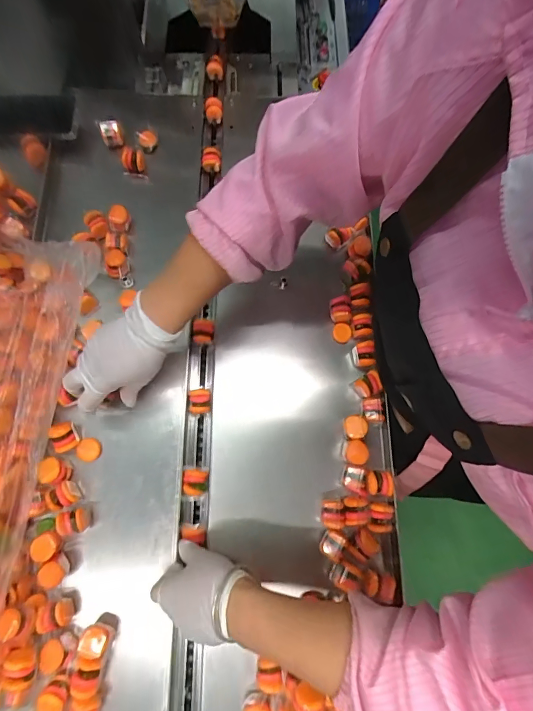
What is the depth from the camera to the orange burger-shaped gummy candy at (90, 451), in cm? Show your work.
Edges: (75, 450), (102, 450)
Actual span parallel to the image plane ≈ 3.5 cm
Span in pixels = 102 - 75 = 27 px
Focal length ≈ 380 px
Depth = focal length · actual span / span in pixels = 380 · 3.5 / 27 = 49.3 cm
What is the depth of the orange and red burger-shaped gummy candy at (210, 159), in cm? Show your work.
Edges: (211, 146), (211, 173)
Actual span parallel to the image plane ≈ 4.5 cm
Span in pixels = 173 - 146 = 27 px
Depth = focal length · actual span / span in pixels = 380 · 4.5 / 27 = 63.3 cm
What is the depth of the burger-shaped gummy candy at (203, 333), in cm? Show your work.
Edges: (203, 318), (203, 344)
Actual span parallel to the image plane ≈ 3.7 cm
Span in pixels = 344 - 318 = 26 px
Depth = focal length · actual span / span in pixels = 380 · 3.7 / 26 = 54.1 cm
